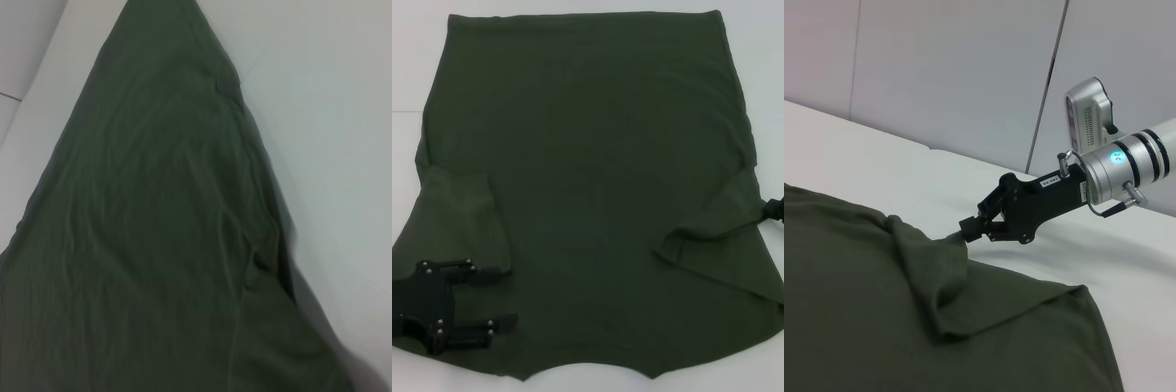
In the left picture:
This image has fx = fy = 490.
Q1. Compared with the shirt located at (147, 246), is pixel (235, 218) farther from the camera? Answer yes or no.
A1. no

Q2. Compared with pixel (33, 166), is pixel (292, 104) farther from the camera? Answer yes or no.
A2. no

Q3. Compared with pixel (241, 110), is pixel (329, 184) farther from the camera? Answer yes or no.
A3. no

Q4. Can you tell how far pixel (365, 77) is from the camera (millimetres)? No need to be exact.
A4. 238 millimeters

Q5. Find the distance between pixel (317, 125) and the camera. Report lengths in millimetres. No need to be exact.
A5. 258 millimeters

